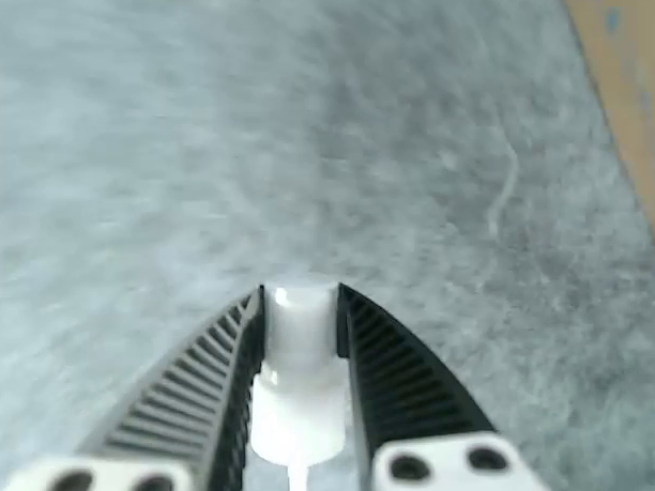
Q1. How long would a straight line from the point at x=86, y=195 to the point at x=28, y=147 be? Report lengths in cm. Just the number.
A1. 3.7

Q2. How long would a straight line from the point at x=1, y=4 to the point at x=111, y=316 be? Report lengths in cm. Just the number.
A2. 15.7

Q3. How long would a straight line from the point at x=617, y=358 to the point at x=95, y=396 be? Report lengths in cm. Just the number.
A3. 23.6

Q4. From the camera, how far is the point at x=617, y=358? Report lengths in cm. Just the number.
A4. 20.0

Q5. How far off is the point at x=95, y=396 from whoever took this picture? Report lengths in cm. Just the number.
A5. 24.0

Q6. how far away is the point at x=111, y=316 from the camera in this shot
Report lengths in cm. Just the number.
A6. 23.5

